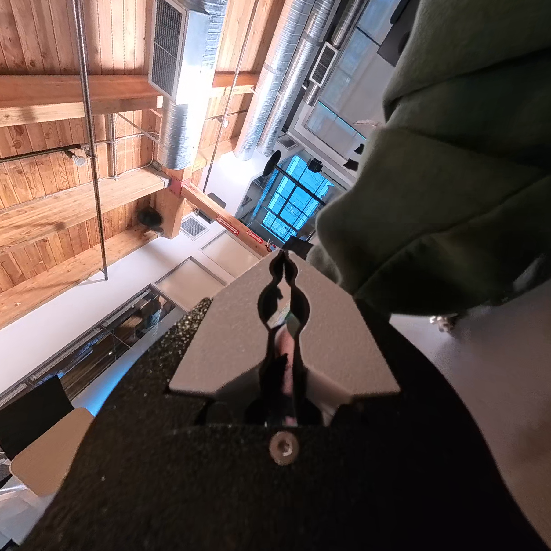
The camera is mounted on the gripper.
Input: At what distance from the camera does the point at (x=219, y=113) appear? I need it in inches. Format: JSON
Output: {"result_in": 177.5}
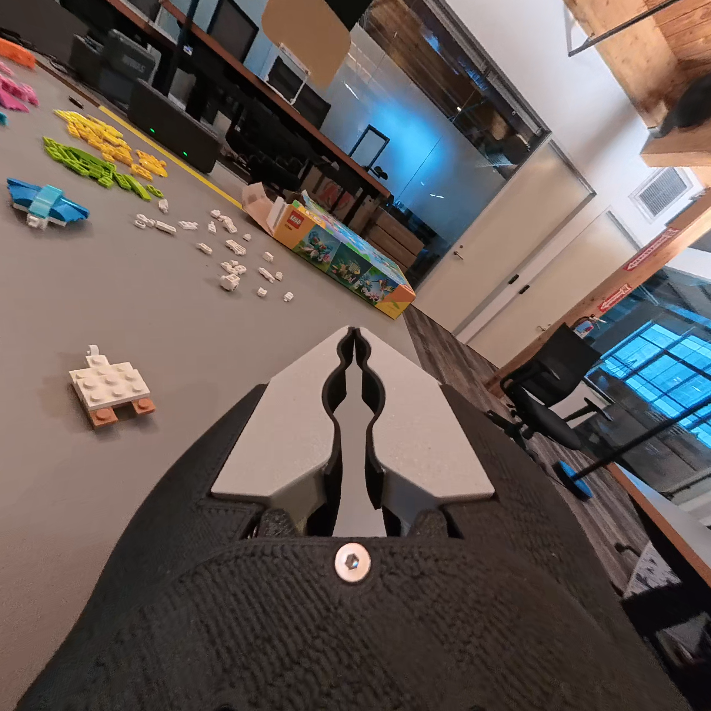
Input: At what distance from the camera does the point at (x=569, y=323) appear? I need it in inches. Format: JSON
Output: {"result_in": 119.6}
